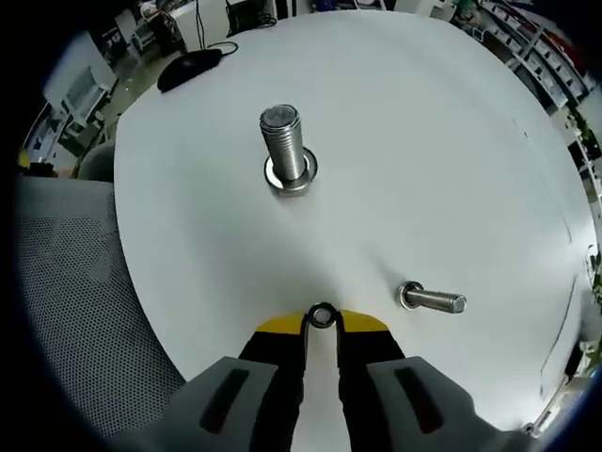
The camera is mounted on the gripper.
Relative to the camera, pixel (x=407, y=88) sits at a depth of 6.9 inches.
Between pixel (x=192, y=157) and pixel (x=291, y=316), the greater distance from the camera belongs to pixel (x=192, y=157).
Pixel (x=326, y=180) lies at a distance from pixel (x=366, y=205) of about 1.4 inches.
